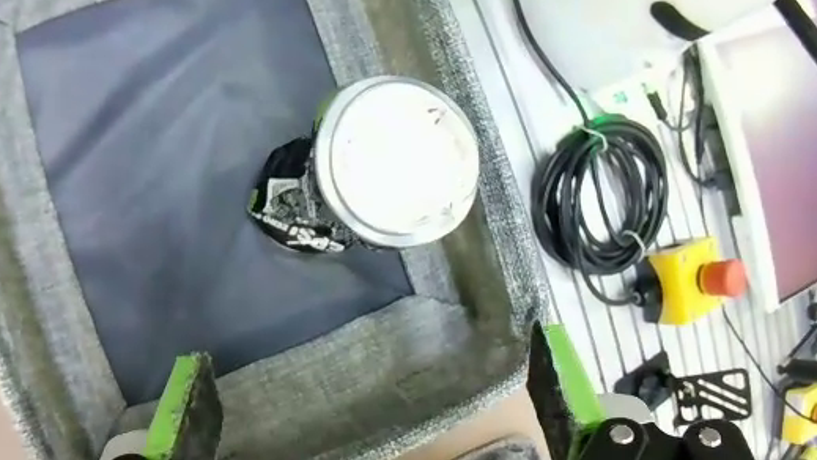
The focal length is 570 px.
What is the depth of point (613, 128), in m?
0.502
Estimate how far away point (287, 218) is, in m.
0.262
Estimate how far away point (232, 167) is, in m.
0.284
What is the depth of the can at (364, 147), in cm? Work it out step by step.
Actual size ≈ 5.1 cm
Opposite edges: (364, 81), (364, 244)
Size in pixels = 244 − 81 = 163 px
Depth = focal length × actual size / size in pixels = 570 × 5.1 / 163 = 17.8 cm
